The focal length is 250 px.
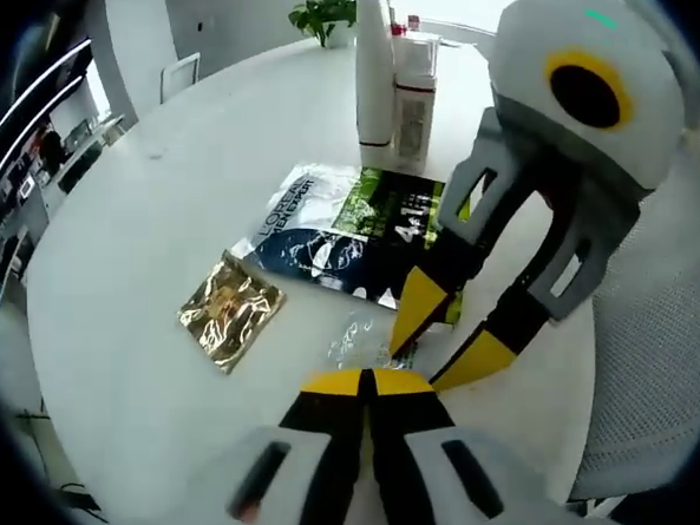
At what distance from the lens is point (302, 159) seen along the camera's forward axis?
229 mm

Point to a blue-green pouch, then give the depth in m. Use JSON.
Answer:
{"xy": [345, 233], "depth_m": 0.170}

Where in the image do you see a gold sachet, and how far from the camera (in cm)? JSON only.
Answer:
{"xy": [230, 309], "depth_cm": 14.7}

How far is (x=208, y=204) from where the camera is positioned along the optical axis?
20.8 centimetres

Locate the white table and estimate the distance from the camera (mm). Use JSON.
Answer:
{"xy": [157, 185], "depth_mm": 247}

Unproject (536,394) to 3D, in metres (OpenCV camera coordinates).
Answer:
(0.109, 0.080, 0.101)

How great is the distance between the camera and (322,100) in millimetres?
324

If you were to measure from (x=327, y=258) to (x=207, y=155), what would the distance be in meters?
0.25

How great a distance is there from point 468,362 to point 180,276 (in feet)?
0.66

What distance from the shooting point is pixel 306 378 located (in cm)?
12.3

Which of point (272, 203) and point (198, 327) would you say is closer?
point (198, 327)

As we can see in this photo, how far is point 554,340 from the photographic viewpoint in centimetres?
11.6

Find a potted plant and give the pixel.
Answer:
(326, 5)

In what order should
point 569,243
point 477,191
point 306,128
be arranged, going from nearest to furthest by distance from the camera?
point 569,243
point 477,191
point 306,128

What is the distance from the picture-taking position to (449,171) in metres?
0.21

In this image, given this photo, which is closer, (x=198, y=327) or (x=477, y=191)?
(x=198, y=327)

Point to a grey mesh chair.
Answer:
(663, 362)

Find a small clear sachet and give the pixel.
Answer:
(359, 341)

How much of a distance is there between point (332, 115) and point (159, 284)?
28.1 cm

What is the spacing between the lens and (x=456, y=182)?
0.327ft

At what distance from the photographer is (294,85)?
0.40m

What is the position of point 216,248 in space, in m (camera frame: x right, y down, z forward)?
(-0.105, -0.010, 0.176)

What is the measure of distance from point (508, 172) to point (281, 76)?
0.62 m
